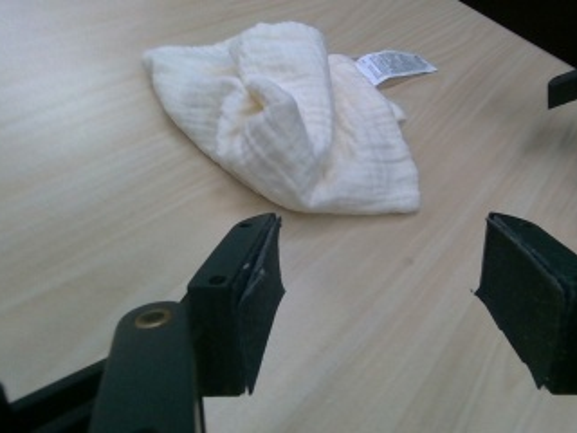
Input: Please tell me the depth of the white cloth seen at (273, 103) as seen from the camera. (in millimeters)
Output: About 199 mm from the camera.
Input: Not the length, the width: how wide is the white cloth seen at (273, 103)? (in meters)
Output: Maybe 0.179 m.
